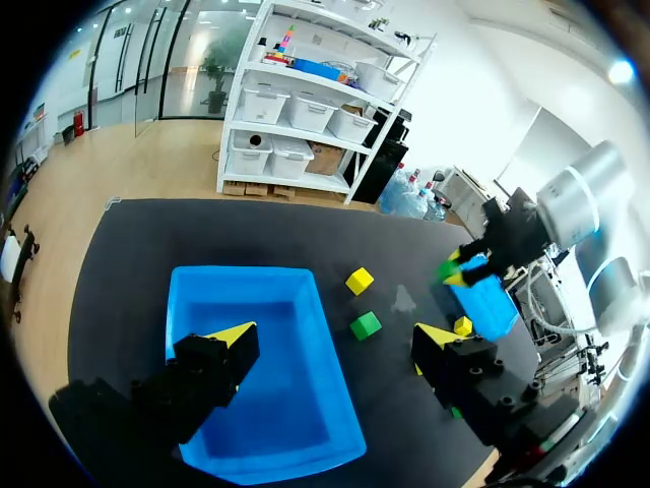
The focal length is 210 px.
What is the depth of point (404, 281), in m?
0.432
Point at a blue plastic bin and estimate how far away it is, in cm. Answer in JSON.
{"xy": [287, 426], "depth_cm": 18.4}
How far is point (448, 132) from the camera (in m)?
2.175
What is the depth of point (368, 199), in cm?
202.1
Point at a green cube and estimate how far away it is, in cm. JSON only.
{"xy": [367, 324], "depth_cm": 29.4}
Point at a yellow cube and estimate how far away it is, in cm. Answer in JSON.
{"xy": [360, 280], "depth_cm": 34.8}
